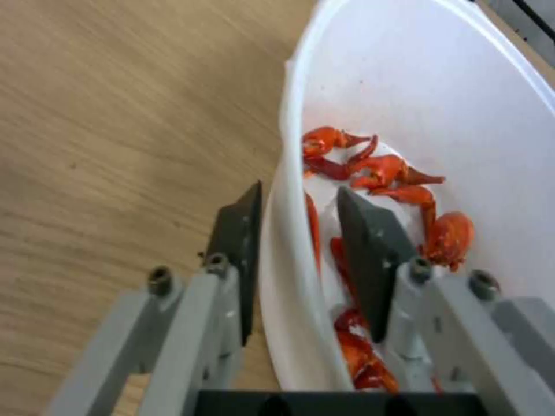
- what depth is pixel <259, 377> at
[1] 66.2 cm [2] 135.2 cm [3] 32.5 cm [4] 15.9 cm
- [4]
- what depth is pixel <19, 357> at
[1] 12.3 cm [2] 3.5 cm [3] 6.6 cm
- [1]
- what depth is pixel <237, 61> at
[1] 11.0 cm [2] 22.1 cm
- [2]
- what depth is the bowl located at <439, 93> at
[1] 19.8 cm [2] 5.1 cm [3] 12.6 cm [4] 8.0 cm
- [1]
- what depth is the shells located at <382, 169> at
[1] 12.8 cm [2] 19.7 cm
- [2]
